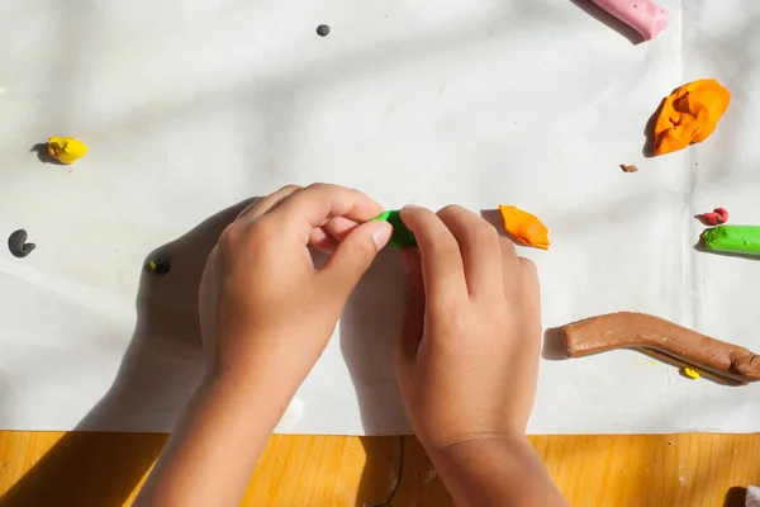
Prompt: What is the depth value of the small orange clay piece at [689, 114]?
Response: 0.468 m

Prompt: What is the depth value of the point at [536, 60]?
Response: 0.472 m

Prompt: What is the depth value of the point at [6, 155]?
Response: 0.452 m

Prompt: What is the depth value of the point at [464, 231]?
Response: 0.431 m

Prompt: What is the depth value of the point at [60, 23]?
Response: 0.461 m

Prompt: Give the 3D distance separating the point at [536, 60] and the small orange clay piece at [689, 114].
Response: 0.072 m

